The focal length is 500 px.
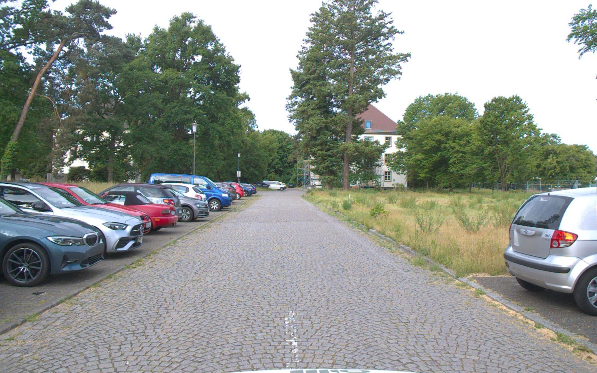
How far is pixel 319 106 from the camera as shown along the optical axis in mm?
70404

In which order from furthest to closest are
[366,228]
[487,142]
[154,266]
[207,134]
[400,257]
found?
[207,134] → [487,142] → [366,228] → [400,257] → [154,266]

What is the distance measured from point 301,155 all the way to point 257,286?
6815 centimetres

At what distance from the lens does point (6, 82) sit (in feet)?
163

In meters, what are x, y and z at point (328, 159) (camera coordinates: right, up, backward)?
(3.53, 3.19, -69.52)

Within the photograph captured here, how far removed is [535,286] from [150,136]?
64656mm

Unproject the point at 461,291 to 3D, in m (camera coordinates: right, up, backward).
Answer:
(2.39, -1.55, -7.60)

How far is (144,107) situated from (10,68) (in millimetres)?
17794

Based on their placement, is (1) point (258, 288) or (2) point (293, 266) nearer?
(1) point (258, 288)

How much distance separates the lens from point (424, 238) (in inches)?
478

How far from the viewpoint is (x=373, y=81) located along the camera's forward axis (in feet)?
219

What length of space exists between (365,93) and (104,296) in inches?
2421

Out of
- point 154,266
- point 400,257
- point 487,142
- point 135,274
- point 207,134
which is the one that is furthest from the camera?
point 207,134

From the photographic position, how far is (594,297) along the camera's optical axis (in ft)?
19.6

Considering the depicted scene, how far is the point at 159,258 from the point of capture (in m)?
10.7

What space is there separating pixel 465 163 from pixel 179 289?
215 feet

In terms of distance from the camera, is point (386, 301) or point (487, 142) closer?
point (386, 301)

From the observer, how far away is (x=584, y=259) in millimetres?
6050

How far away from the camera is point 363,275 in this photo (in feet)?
28.1

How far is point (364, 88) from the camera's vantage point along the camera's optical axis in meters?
68.3

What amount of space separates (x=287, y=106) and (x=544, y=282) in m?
68.8

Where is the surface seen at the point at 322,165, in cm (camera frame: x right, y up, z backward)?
(266, 233, -6911)

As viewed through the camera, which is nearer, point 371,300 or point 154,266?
point 371,300
